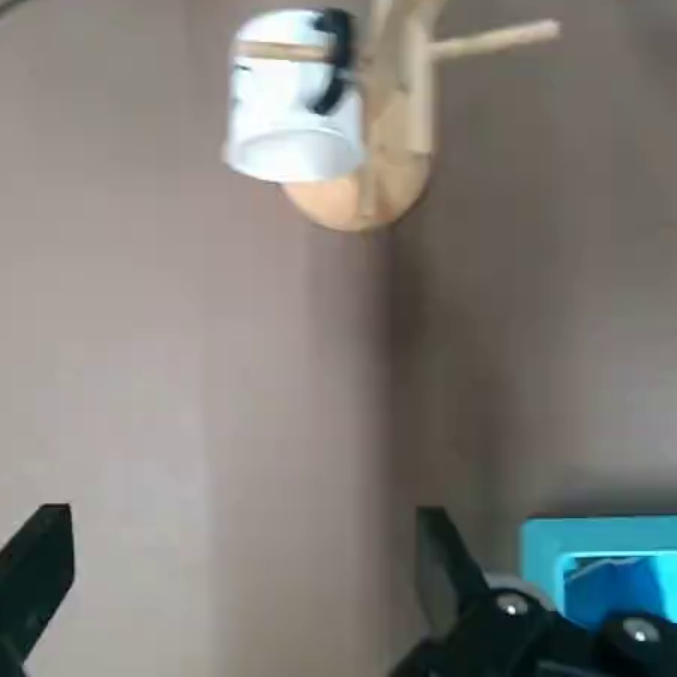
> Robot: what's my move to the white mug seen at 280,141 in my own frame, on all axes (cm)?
Approximately 0.6 centimetres right, 14.2 centimetres up and 24.9 centimetres forward.
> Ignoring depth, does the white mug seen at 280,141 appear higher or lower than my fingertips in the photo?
The white mug seen at 280,141 is higher in the photo.
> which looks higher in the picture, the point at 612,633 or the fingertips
The fingertips are higher in the picture.
